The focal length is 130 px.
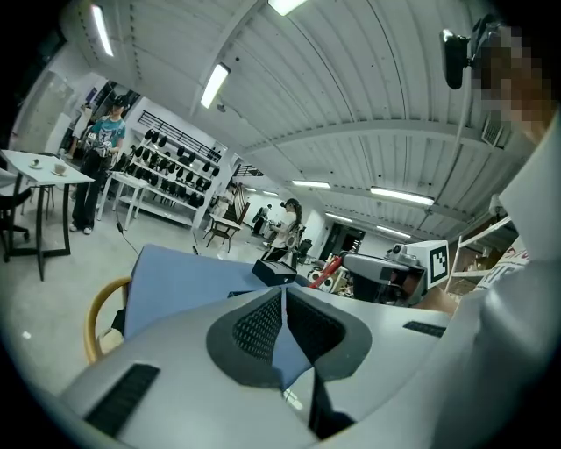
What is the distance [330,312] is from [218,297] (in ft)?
1.460

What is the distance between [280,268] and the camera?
70.9 cm

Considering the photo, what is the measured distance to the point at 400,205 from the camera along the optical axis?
9.201 feet

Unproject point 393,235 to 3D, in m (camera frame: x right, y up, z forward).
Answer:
(3.876, -0.402, 3.786)

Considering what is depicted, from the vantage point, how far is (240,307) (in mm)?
67

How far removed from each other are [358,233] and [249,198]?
417.1 cm

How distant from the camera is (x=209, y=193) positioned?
3.188m

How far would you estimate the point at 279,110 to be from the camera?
1.914 metres

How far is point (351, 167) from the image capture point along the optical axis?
2.644 m

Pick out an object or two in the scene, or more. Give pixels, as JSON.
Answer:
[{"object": "red pen", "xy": [331, 268]}]

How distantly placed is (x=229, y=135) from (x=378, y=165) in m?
3.893

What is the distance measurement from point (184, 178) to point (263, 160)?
8.014 ft

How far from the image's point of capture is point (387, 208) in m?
3.330

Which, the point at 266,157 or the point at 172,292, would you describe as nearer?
the point at 172,292

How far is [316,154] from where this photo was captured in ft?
9.226

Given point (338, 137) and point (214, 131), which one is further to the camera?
point (214, 131)

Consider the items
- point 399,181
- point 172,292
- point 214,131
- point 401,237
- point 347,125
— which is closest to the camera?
point 172,292

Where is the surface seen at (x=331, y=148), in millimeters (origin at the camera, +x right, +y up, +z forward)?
(1017, 1519, 2366)
